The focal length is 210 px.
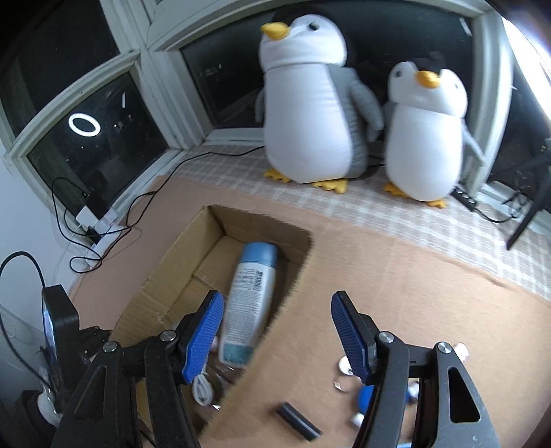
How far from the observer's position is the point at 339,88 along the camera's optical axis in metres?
0.218

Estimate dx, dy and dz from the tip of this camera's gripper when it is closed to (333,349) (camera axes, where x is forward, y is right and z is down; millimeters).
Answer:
(66, 58, 77)

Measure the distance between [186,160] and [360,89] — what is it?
45.3cm

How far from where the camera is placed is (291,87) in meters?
0.230

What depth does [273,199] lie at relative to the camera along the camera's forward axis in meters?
0.349

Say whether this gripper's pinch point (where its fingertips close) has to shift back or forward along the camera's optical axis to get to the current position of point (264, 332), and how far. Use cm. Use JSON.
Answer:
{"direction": "forward", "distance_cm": 8.5}

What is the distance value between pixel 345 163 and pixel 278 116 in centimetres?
12.2

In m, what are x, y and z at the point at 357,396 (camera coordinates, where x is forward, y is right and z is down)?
(0.158, 0.081, 0.155)

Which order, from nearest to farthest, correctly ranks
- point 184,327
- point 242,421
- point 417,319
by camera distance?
point 184,327 < point 242,421 < point 417,319

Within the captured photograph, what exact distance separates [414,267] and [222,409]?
256mm

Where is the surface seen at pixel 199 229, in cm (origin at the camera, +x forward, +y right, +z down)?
(27.9, -10.6, -1.5)

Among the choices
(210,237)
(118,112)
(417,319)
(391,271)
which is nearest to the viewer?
(417,319)

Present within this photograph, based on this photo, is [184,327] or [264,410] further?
[264,410]

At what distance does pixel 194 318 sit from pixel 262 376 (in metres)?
0.155

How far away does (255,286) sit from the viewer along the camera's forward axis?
220 mm

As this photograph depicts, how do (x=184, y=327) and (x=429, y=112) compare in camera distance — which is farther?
(x=429, y=112)

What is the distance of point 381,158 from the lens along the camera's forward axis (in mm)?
346

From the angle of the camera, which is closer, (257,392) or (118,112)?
(257,392)

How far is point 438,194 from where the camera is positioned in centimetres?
23.8

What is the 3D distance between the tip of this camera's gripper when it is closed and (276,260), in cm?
13.8

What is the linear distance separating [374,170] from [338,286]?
9.11 inches

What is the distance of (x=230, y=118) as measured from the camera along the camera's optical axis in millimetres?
511

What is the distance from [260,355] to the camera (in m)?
0.160

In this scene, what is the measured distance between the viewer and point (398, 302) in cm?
20.3

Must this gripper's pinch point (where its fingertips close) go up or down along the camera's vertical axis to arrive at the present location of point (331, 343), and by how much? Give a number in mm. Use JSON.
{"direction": "down", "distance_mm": 71}

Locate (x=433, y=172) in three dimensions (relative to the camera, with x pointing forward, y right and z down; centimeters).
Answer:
(21.5, 20.7, -8.9)

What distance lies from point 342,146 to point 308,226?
0.409 feet
